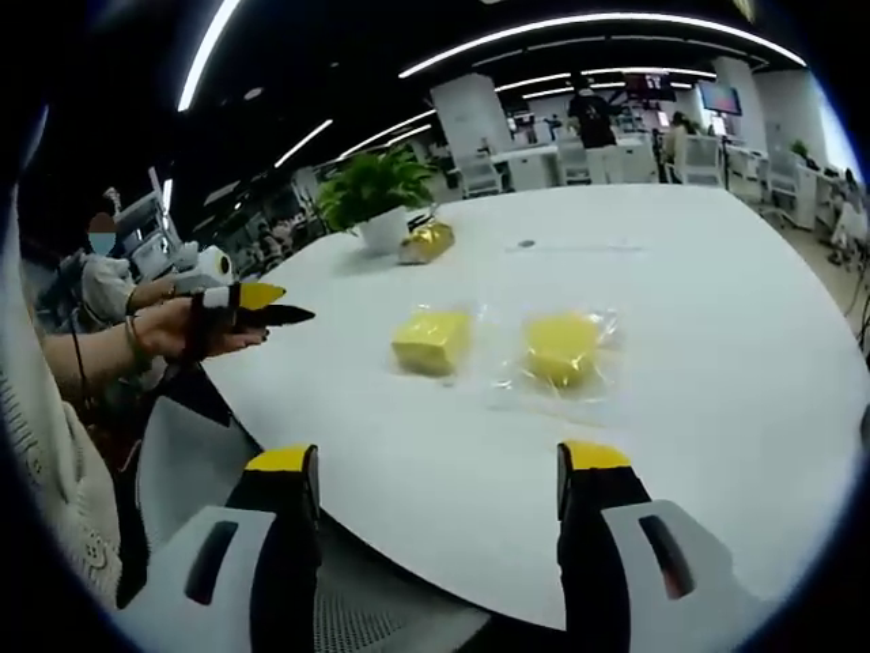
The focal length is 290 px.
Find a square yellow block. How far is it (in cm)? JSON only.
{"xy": [430, 343], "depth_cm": 34.3}
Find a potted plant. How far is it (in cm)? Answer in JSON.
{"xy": [370, 196], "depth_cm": 72.8}
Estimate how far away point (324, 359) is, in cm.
48.3
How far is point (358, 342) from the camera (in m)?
0.493
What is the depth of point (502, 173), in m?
2.953
